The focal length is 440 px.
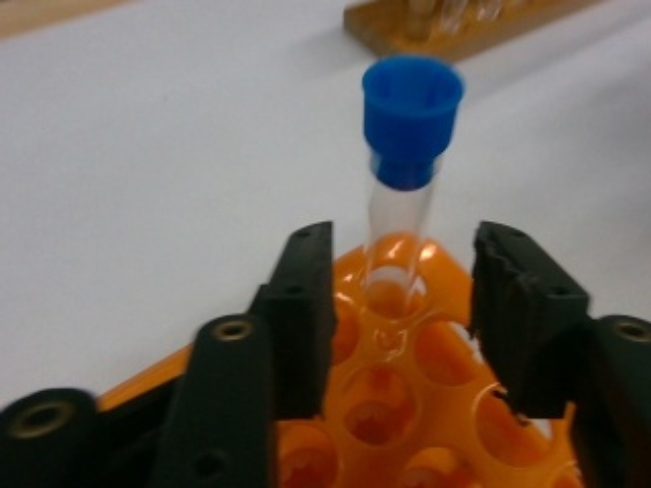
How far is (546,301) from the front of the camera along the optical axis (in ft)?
0.224

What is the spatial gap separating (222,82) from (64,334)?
156 millimetres

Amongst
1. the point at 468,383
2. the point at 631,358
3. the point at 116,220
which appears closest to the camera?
the point at 631,358

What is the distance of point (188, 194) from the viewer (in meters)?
0.208

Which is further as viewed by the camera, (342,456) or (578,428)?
(342,456)

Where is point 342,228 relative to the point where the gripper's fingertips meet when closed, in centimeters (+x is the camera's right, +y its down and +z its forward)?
(-1.2, -1.4, 8.2)

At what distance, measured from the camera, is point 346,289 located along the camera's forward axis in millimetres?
120

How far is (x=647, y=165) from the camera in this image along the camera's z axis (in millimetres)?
209

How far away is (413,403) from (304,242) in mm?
47

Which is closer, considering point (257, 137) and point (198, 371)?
point (198, 371)

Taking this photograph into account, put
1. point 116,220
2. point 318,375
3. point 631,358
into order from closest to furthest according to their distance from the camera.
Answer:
point 631,358, point 318,375, point 116,220

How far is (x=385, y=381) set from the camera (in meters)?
0.109

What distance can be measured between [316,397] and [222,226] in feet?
0.425

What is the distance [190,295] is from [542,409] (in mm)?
138

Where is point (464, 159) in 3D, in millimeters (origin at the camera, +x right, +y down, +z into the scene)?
(70, -42, 216)

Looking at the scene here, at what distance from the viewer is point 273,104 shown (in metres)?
0.243

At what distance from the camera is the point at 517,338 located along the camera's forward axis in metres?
0.075

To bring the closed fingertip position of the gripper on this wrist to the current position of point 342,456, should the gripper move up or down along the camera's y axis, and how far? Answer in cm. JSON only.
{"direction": "down", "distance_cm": 3.9}

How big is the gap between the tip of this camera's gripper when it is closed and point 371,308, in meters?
0.013

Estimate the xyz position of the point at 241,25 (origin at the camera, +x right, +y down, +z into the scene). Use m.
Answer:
(-0.054, -0.141, 0.290)

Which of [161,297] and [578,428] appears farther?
[161,297]

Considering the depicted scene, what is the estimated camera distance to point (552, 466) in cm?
9.3

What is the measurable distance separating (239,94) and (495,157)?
14.2cm

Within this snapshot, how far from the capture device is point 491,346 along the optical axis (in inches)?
3.41

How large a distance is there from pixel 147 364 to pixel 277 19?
0.234 m

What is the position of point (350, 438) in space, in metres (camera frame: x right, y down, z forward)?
(0.006, 0.044, 0.099)

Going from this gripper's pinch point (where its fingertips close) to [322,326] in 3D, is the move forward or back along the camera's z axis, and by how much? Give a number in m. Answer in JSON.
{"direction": "back", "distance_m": 0.031}
